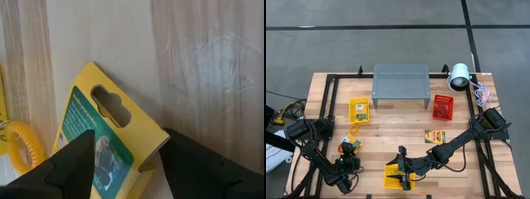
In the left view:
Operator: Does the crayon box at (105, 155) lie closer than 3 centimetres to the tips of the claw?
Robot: Yep.
